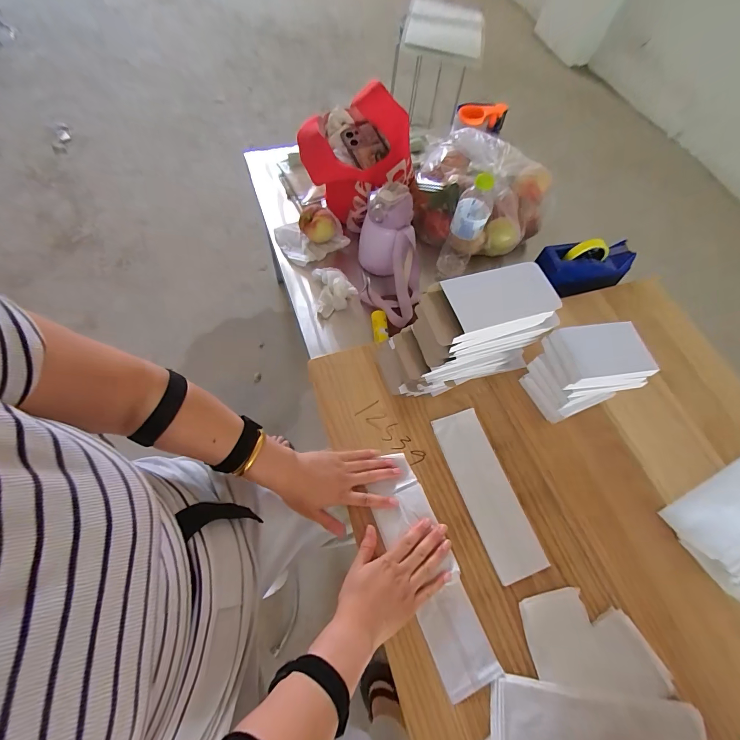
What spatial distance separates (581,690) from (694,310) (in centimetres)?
118.4

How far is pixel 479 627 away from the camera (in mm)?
463

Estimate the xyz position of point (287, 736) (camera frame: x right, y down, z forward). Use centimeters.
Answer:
(-7.1, 31.5, 30.3)

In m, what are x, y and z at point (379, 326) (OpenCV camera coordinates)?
(0.019, -0.085, 0.708)

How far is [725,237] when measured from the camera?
1.098 metres

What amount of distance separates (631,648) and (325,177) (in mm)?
1005

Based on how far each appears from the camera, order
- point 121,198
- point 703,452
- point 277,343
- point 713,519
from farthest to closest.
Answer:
point 121,198, point 277,343, point 703,452, point 713,519

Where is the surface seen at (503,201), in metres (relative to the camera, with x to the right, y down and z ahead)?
(0.294, -0.370, 0.790)

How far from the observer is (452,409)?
605 mm

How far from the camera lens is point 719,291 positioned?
1088 mm

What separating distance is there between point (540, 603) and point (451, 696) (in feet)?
0.529

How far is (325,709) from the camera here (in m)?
0.322

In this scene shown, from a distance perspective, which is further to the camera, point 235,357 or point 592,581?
point 235,357

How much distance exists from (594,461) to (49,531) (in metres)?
0.660

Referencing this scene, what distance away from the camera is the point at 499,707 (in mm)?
426

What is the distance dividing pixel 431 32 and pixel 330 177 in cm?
133.9

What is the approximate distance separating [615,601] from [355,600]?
360 millimetres

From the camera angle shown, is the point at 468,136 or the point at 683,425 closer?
the point at 683,425

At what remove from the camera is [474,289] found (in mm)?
501

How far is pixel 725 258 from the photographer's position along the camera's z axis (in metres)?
1.086

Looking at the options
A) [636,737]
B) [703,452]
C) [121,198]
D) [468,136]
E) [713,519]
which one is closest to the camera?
[636,737]

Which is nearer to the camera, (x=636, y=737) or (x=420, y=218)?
(x=636, y=737)

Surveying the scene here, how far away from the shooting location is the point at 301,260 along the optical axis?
81.7 cm
